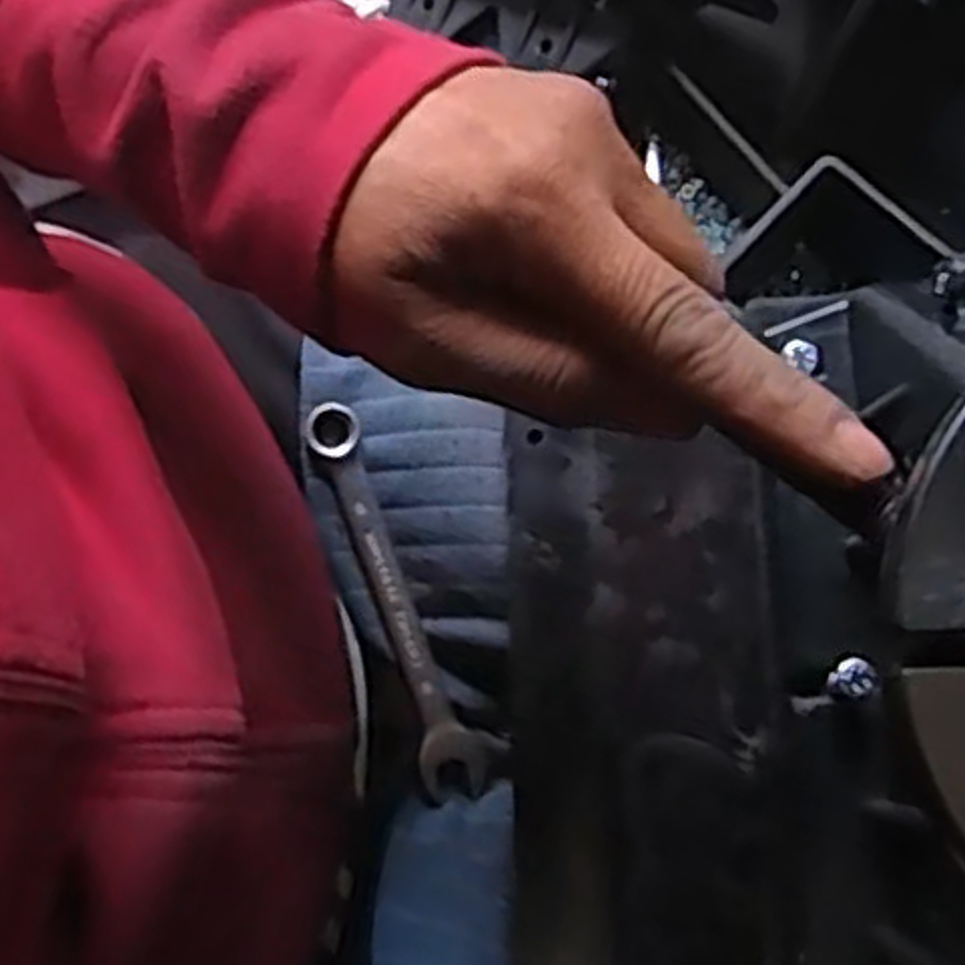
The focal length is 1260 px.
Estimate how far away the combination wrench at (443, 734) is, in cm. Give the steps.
Edge pixels: (337, 402), (474, 798)
True size across the line of sight ≈ 13.8 cm
Size in the image = √((474 − 337)² + (798 − 402)²) = 419 px
Depth = focal length × true size / size in the image = 1260 × 13.8 / 419 = 41.5 cm
